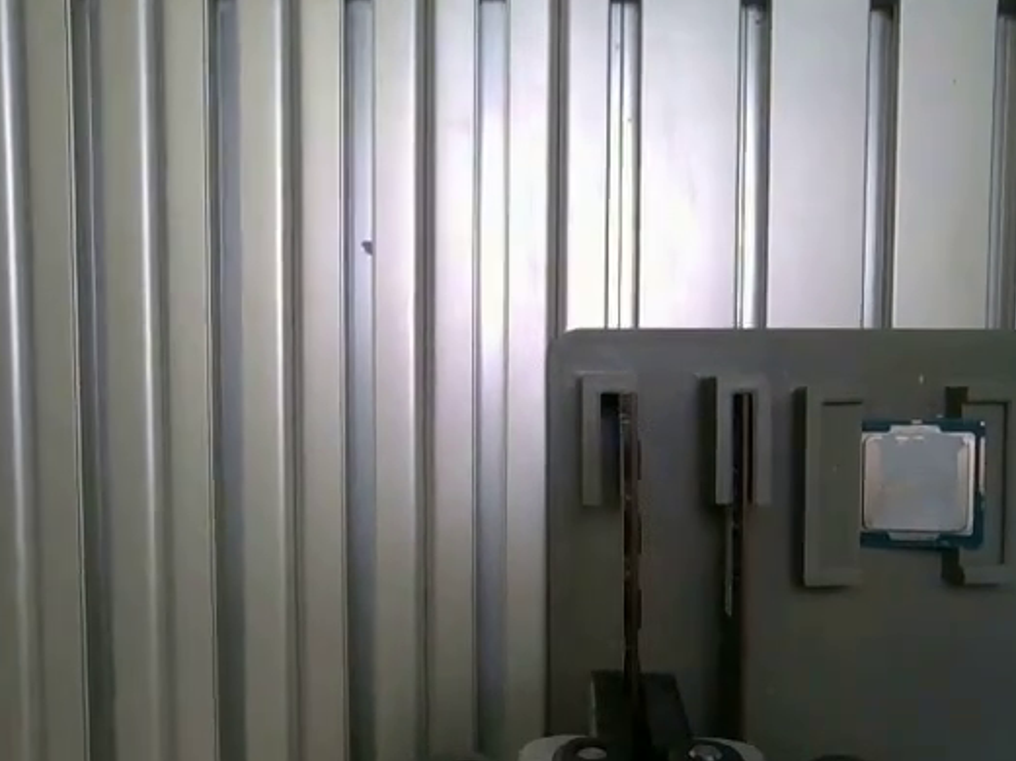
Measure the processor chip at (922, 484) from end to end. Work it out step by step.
True size ≈ 3.7 cm
Edges: (922, 420), (922, 547)
Size in the image = 547 - 420 = 127 px
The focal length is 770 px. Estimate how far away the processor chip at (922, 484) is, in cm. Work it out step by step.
Depth = focal length × true size / size in the image = 770 × 3.7 / 127 = 22.4 cm
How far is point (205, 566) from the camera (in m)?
0.233
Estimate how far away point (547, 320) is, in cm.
23.2
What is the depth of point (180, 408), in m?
0.230
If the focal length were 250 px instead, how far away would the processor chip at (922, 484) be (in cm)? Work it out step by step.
Depth = focal length × true size / size in the image = 250 × 3.7 / 127 = 7.3 cm
